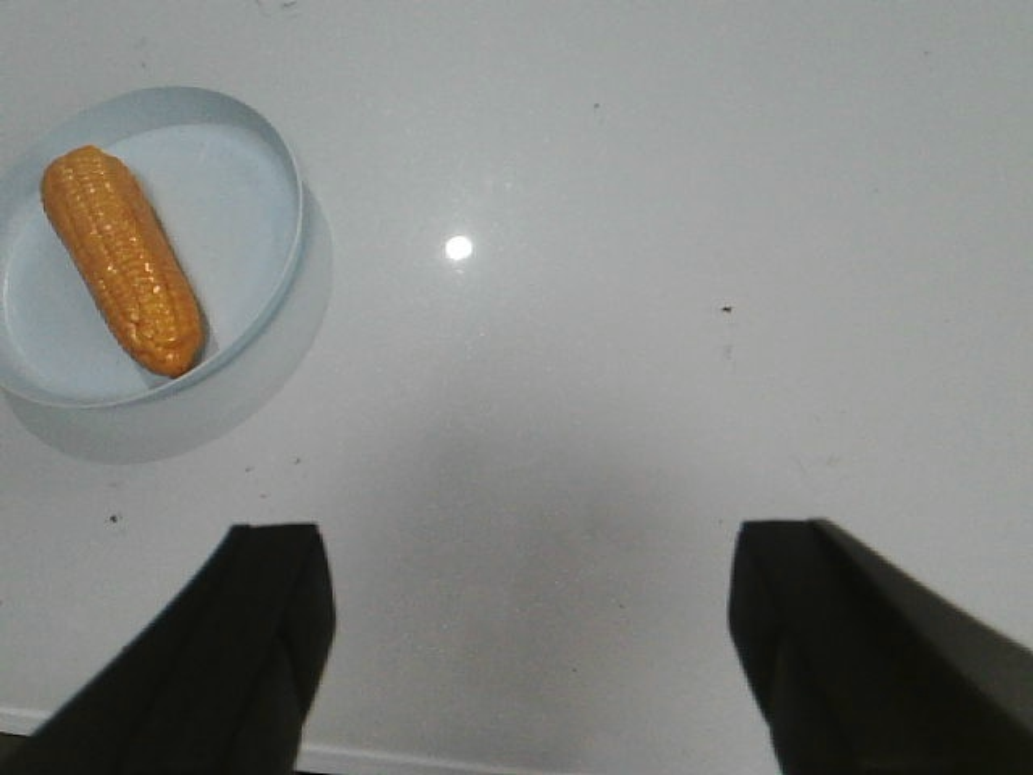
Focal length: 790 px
The gripper's maximum opening is 73 mm. Is the corn too wide to go between the fingers?
(A) Yes
(B) No

B

For horizontal centring in the photo, must the corn travel left or right?
(A) right
(B) left

A

Which way, right or left, should the plate near (220, 178) be shifted to be centred horizontally in the image?
(A) left
(B) right

B

